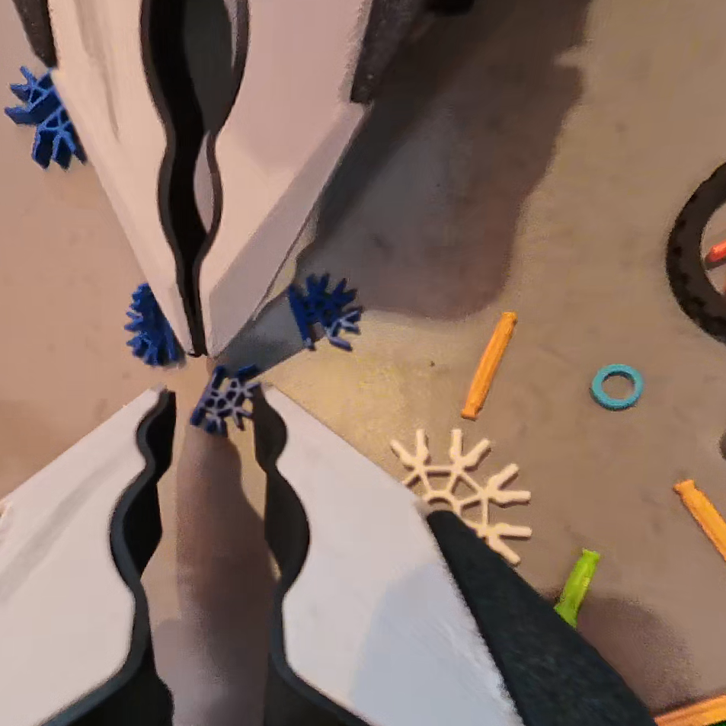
- point 450,310 camera depth: 6.3 inches
- point 100,306 depth: 6.7 inches
- camera range to point 340,494: 3.9 inches
- range to point 553,550: 5.7 inches
- lens-to-point 596,116 distance: 6.7 inches
- depth to point 498,258: 6.4 inches
